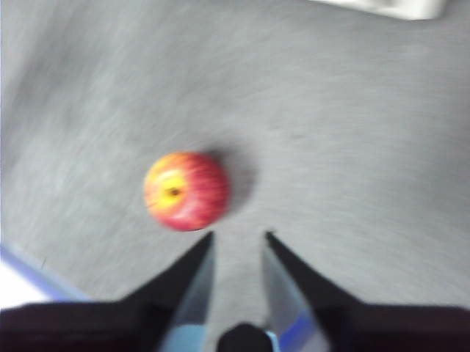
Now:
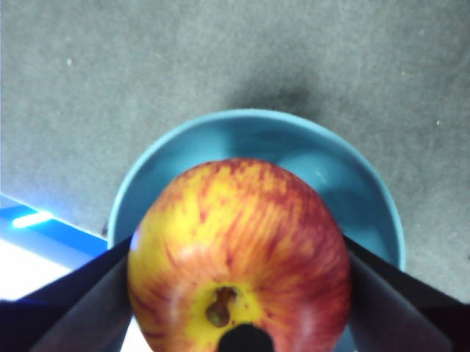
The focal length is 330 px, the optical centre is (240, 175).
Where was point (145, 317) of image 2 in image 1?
moved
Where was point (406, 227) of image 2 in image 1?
out of view
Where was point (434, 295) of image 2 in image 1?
on the gripper
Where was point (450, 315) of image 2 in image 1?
on the gripper
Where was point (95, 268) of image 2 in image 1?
on the gripper
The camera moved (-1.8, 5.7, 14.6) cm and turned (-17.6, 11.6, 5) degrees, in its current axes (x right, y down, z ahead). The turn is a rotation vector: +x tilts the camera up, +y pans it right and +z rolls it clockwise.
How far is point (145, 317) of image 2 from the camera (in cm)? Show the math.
Match in image 1: it moved, so can't triangulate
Depth by eye ≈ 8.9 cm
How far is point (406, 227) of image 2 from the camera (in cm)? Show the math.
Match in image 1: out of view, so can't triangulate
Depth by eye ≈ 18.1 cm
